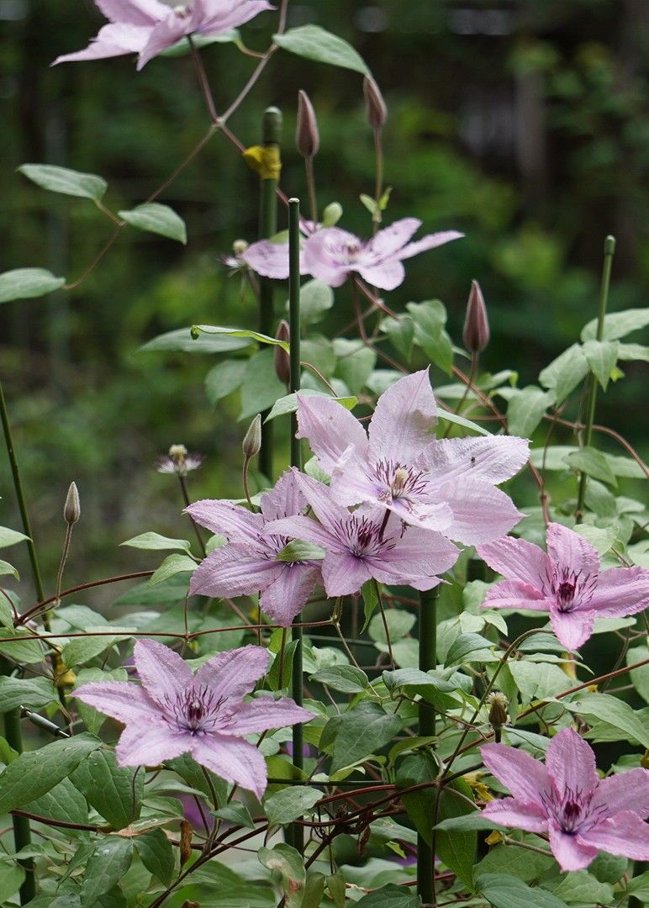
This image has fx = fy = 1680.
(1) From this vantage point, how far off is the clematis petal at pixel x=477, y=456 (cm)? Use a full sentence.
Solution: From the viewpoint of this photo, the clematis petal at pixel x=477, y=456 is 84.3 centimetres away.
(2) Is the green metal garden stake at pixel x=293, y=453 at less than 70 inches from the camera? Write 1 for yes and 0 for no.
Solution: 1
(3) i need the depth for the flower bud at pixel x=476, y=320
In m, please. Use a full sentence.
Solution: The camera sees the flower bud at pixel x=476, y=320 at a depth of 1.100 metres.
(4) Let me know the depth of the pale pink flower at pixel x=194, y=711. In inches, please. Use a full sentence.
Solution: From the lens, the pale pink flower at pixel x=194, y=711 is about 31.6 inches away.
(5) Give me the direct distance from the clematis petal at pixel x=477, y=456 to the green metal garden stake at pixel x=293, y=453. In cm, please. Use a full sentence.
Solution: The real-world distance between the clematis petal at pixel x=477, y=456 and the green metal garden stake at pixel x=293, y=453 is approximately 9.9 centimetres.
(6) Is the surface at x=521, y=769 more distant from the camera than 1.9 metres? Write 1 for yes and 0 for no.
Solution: 0
